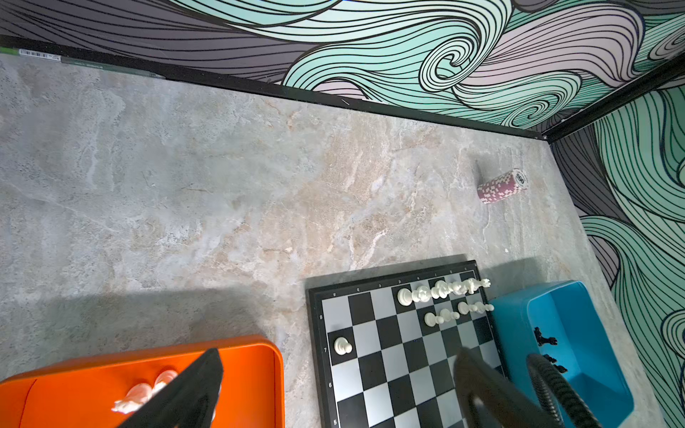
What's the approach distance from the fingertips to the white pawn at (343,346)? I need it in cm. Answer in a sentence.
To be level with the white pawn at (343,346), the gripper must still advance 11.5 centimeters.
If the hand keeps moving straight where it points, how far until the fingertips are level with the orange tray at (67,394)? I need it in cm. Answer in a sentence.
The fingertips would draw level with the orange tray at (67,394) after a forward move of 5.4 centimeters.
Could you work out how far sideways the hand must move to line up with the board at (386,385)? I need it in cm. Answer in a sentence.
To line the gripper up with the board at (386,385), it needs to move 5.8 centimeters to the right.
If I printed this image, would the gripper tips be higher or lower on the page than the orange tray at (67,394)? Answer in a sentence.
In the image, the gripper tips appear higher than the orange tray at (67,394).
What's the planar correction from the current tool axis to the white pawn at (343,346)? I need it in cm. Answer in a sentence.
In the gripper's frame, pointing the fingers straight at the white pawn at (343,346) calls for a shift of 0.9 centimeters to the right and 14.5 centimeters down.
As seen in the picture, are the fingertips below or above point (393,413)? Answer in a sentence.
In the picture, the fingertips are above point (393,413).
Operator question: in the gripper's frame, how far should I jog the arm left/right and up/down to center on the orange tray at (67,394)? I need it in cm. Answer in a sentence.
To center the orange tray at (67,394) on the tool axis, the gripper moves 21.3 centimeters to the left and 11.4 centimeters down.
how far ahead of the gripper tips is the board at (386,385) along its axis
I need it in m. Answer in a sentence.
Ignoring sideways offset, the board at (386,385) is ahead of the fingertips along the tool axis by 0.105 meters.
